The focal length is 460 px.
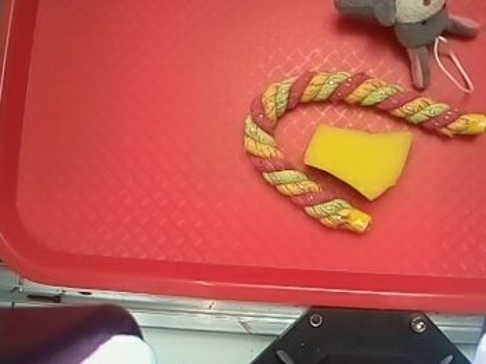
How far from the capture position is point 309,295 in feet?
0.892

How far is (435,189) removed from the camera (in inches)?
10.88

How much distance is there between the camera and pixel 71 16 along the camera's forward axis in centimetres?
31.6

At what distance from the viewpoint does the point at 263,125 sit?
0.947 ft

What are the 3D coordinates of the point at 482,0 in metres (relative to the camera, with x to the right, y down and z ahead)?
(0.156, -0.119, 0.278)

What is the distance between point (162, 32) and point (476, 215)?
23.6 cm

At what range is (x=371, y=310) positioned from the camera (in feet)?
0.880

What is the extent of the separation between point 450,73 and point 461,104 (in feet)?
0.068

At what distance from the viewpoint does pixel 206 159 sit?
0.299 meters

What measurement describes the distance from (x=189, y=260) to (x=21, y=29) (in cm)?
19.0

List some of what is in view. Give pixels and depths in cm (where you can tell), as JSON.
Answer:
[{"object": "grey plush animal", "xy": [408, 5], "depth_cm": 25.8}, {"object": "yellow-pink-green rope ring", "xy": [323, 86]}, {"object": "red tray", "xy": [152, 40], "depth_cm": 30.7}, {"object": "green sponge", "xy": [356, 159], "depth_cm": 27.5}]

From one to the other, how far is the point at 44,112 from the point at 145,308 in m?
0.145

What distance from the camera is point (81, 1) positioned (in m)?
0.315

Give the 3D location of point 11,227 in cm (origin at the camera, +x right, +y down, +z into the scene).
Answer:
(-14.9, 2.9, 30.7)

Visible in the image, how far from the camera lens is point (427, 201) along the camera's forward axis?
0.908 ft
